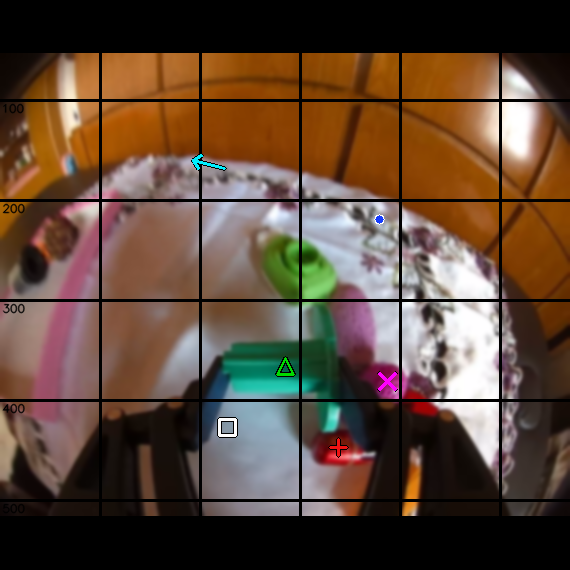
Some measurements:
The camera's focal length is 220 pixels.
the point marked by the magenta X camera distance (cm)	11.7
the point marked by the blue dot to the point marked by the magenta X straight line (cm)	22.5
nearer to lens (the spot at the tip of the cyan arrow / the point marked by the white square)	point marked by the white square
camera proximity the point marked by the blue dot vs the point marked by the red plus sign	point marked by the red plus sign
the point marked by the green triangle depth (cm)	10.4
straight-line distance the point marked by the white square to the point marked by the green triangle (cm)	7.0
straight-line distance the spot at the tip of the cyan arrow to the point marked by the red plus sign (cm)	46.1
